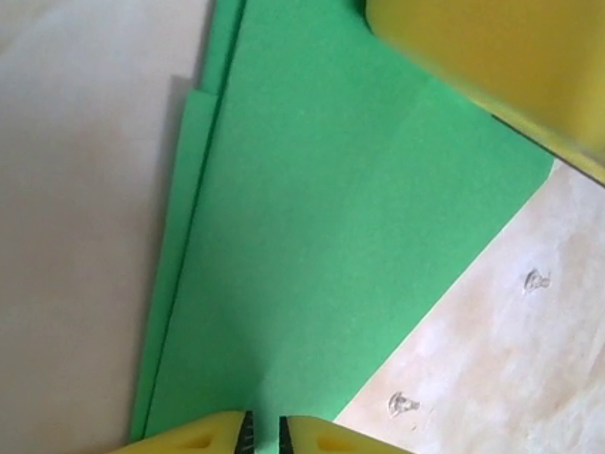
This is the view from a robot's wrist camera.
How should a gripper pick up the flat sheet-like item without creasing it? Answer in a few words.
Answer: Gently, by one edge
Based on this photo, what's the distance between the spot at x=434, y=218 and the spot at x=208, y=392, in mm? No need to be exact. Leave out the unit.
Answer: 56
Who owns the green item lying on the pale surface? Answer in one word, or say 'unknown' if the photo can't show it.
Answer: Unknown
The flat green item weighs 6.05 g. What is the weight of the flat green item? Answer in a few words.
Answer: 6.05 g
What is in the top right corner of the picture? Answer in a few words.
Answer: A smooth yellow object
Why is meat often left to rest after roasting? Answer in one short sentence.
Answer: Resting helps the meat keep its juices when it is cut.
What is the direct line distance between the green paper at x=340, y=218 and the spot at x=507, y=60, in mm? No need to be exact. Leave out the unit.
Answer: 37
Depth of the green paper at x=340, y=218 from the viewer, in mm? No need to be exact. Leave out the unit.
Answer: 94
